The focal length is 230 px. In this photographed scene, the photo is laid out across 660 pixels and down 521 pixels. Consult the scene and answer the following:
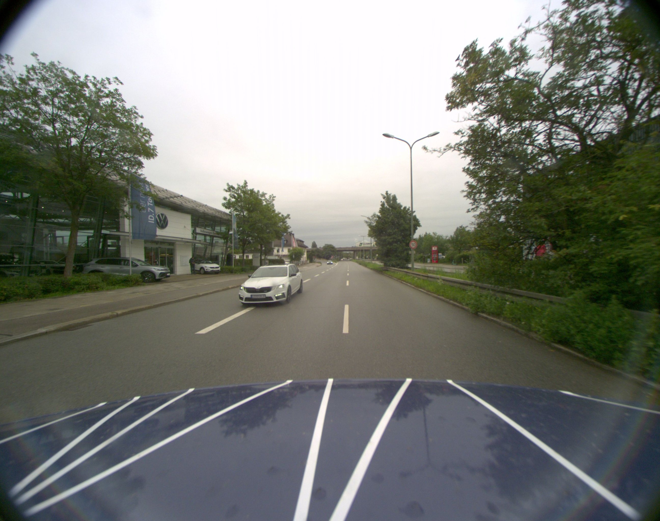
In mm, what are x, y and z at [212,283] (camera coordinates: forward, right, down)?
(16937, -8664, 1501)

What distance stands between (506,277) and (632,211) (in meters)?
3.53

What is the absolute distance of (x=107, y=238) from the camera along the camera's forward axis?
1712cm

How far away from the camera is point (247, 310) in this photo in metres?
8.29

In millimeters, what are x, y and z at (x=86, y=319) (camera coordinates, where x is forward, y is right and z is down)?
(7162, -7552, 1737)

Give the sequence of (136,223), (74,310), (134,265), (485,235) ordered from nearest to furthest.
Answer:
(485,235) → (74,310) → (136,223) → (134,265)

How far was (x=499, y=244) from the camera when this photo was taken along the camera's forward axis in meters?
4.87

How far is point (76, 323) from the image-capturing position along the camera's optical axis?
261 inches

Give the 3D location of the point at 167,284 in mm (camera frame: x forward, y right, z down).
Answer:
(15985, -11321, 1460)

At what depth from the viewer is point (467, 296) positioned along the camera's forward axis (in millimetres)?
7636

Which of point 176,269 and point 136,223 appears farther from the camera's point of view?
point 176,269

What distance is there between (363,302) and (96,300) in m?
11.5

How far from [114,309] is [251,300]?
17.8 ft

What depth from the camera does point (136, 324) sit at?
6783 mm

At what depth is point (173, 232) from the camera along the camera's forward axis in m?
21.6

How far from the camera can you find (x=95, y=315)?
7722 millimetres

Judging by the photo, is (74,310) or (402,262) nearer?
(74,310)

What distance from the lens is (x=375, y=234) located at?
2494cm

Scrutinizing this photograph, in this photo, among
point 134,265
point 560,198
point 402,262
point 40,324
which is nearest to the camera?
point 560,198

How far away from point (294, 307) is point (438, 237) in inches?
2327

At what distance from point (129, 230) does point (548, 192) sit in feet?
61.4

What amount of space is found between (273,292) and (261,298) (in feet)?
1.61

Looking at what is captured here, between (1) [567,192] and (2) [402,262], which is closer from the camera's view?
(1) [567,192]
